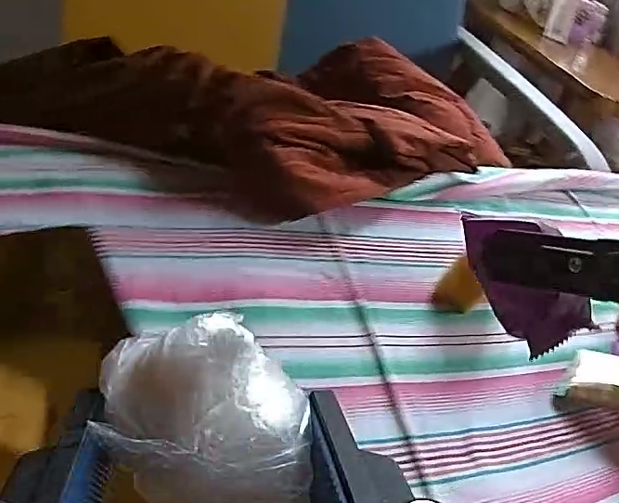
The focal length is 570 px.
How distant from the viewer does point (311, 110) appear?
46.4 centimetres

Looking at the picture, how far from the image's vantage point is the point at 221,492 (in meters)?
0.11

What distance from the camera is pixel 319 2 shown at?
3.072ft

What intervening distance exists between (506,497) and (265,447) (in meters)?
0.25

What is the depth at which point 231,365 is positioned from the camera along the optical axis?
0.386 feet

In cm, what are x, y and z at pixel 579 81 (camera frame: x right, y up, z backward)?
(54.3, 32.6, -100.0)

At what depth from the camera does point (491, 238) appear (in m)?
0.20

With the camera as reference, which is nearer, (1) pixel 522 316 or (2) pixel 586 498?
(1) pixel 522 316

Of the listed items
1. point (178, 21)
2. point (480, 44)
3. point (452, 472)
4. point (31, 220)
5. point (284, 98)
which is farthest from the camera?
point (480, 44)

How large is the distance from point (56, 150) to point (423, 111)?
470 millimetres

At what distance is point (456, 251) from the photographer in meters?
0.47

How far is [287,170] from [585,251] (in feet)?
0.92

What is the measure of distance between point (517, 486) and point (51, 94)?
52.8 centimetres

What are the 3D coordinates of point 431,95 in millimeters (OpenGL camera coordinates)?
(171, 211, -751)

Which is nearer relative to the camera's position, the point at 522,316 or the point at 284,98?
the point at 522,316

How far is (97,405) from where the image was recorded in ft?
0.38

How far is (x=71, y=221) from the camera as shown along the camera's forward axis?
37.4cm

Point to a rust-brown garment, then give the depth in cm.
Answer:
(254, 116), 43.4 cm
